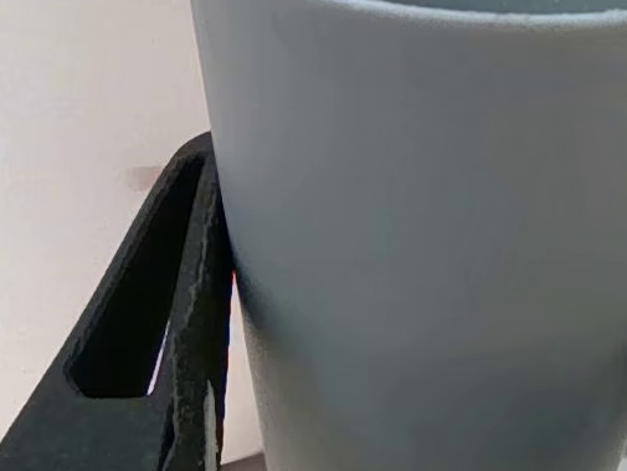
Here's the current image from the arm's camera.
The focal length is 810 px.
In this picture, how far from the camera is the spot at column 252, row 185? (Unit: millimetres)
around 89 millimetres
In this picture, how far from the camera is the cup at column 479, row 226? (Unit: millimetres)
around 76 millimetres
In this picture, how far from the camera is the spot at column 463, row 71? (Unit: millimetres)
around 66 millimetres
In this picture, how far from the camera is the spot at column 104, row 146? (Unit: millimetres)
around 224 millimetres
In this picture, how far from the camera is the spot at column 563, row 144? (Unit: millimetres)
around 70 millimetres
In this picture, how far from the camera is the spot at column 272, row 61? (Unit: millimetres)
around 75 millimetres
